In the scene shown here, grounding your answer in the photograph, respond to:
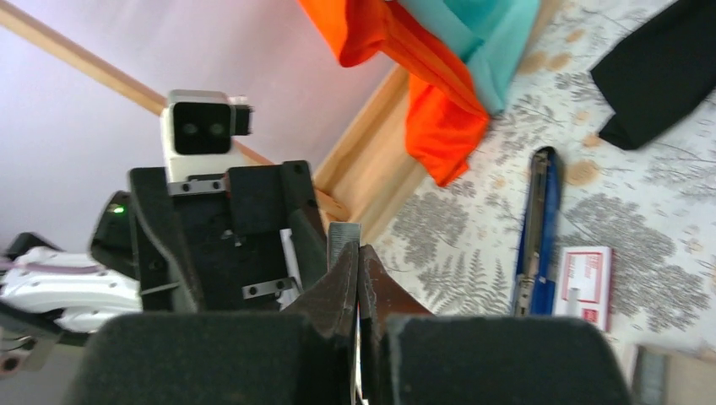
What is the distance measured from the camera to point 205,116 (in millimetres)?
255

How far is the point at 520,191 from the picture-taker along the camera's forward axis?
40.1 centimetres

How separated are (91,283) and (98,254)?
14.0 centimetres

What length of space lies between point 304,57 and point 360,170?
22.7cm

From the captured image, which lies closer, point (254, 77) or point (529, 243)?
point (529, 243)

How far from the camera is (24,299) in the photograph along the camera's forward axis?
0.400 m

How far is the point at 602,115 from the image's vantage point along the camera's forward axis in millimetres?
370

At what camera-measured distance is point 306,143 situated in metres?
0.732

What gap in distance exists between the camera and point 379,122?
2.339ft

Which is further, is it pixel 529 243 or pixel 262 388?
pixel 529 243

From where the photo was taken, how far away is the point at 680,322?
0.817 feet

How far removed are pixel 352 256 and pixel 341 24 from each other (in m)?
0.268

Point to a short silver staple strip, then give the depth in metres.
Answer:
[344, 237], 0.141 metres

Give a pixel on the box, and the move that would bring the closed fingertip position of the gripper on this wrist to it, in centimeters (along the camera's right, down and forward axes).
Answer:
[585,283], offset (18.4, 4.4, 14.6)

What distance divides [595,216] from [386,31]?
0.854 feet

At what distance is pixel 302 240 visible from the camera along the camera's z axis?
0.802ft

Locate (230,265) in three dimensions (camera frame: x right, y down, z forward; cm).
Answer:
(-8.7, 3.9, 24.3)

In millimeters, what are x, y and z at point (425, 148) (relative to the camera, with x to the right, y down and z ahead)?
(88, -79, 499)

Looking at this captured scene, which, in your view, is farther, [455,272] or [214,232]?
[455,272]
